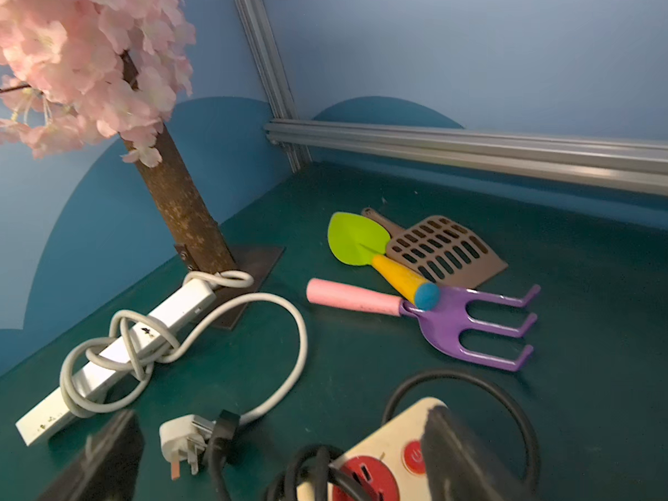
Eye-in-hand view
### Tell me how far into the scene pixel (x=604, y=118) sits, measured from the camera. Measure in centimeters. Roughly is fine. Just the number.
39

### Checking: how far is pixel (x=181, y=208) from my camera right now in centimeters? Roughly is fine. Just the number.
42

### How much extra depth does pixel (x=125, y=390) have over pixel (x=573, y=318) in centimeters? Roughly is fine. Just the number.
5

### distance camera pixel (x=590, y=112)
Measure in centimeters. Roughly is fine. Just the number.
40

### How do pixel (x=504, y=107) and pixel (x=93, y=86) compare, which is closer to the camera?
pixel (x=93, y=86)

